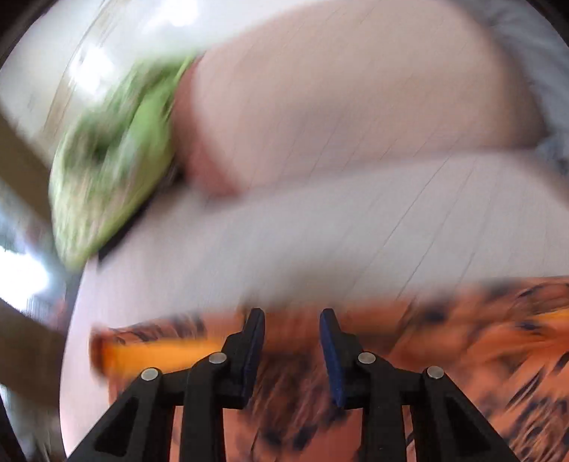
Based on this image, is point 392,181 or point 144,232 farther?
point 144,232

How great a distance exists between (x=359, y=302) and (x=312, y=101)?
20.5cm

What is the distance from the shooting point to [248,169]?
289 millimetres

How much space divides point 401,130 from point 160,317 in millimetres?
355

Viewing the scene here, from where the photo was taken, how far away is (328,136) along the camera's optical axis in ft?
0.78

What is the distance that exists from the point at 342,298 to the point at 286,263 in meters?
0.07

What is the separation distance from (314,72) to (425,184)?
0.537 feet

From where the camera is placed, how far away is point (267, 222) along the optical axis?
26.0cm

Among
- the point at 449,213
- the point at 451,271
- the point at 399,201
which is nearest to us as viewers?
the point at 451,271

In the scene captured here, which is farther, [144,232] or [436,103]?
[144,232]

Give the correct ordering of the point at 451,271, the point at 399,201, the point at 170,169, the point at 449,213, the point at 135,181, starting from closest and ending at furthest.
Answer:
the point at 451,271
the point at 449,213
the point at 399,201
the point at 135,181
the point at 170,169

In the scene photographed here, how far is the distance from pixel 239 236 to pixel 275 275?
0.08 metres

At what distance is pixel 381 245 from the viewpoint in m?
0.18

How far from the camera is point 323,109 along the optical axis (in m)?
0.22

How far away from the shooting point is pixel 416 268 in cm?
15.3

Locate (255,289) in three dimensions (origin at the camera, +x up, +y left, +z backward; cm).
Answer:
(-5.4, 2.7, -20.8)

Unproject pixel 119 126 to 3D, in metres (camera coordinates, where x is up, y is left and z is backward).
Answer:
(0.172, 0.257, -0.264)

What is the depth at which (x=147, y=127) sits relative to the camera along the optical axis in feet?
0.87

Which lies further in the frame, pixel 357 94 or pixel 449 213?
pixel 357 94

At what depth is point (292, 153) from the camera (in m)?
0.26

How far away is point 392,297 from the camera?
0.15m

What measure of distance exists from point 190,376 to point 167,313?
0.21 m

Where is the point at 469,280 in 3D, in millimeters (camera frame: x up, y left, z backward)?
(-33, -136, -126)
